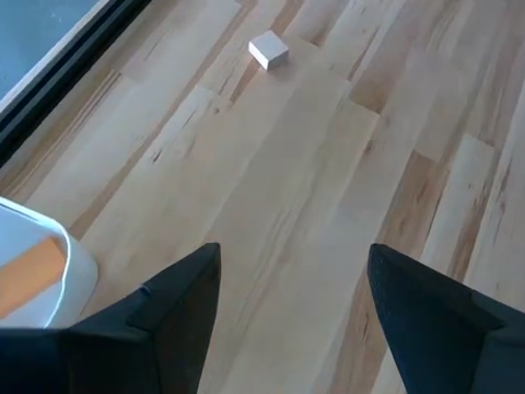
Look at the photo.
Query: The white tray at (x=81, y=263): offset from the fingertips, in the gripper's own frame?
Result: left 14.1 cm, down 7.0 cm, forward 12.0 cm
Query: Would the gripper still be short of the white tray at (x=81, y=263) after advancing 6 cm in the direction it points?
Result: yep
